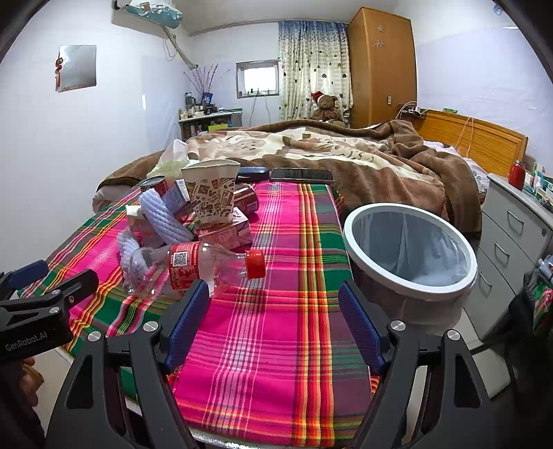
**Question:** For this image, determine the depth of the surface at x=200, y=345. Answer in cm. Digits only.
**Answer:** 16.8

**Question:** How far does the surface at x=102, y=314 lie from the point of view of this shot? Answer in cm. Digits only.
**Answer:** 18.3

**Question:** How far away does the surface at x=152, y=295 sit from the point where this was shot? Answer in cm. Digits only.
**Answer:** 21.6

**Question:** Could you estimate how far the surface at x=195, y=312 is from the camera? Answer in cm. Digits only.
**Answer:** 9.1

